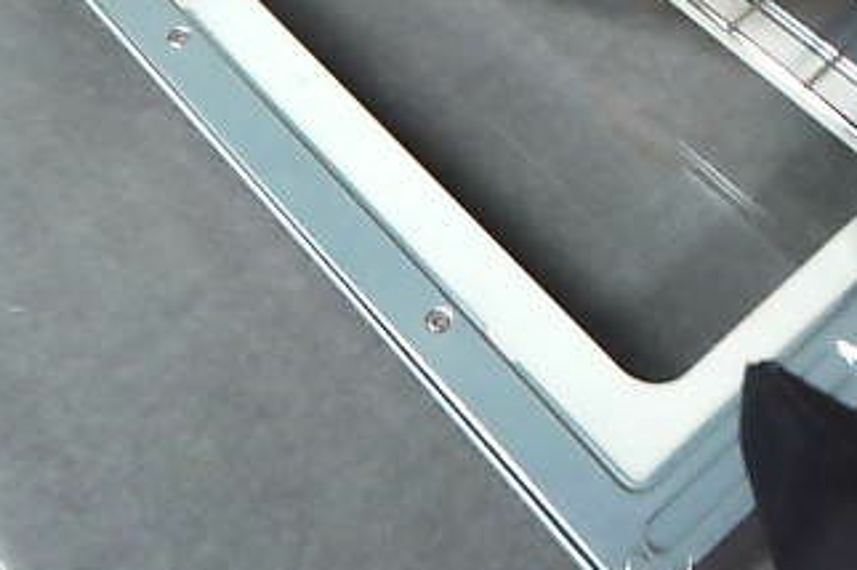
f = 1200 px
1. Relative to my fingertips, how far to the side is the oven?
8.5 centimetres right
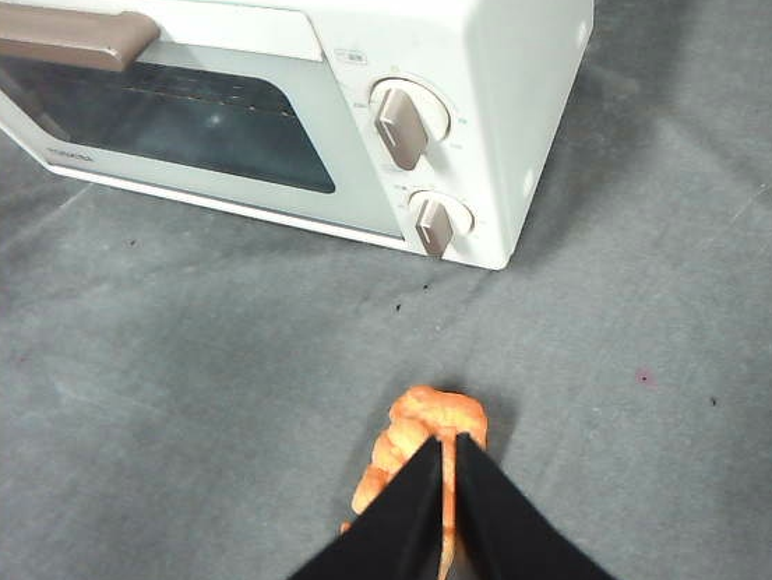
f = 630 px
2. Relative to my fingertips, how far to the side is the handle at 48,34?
17.6 centimetres left
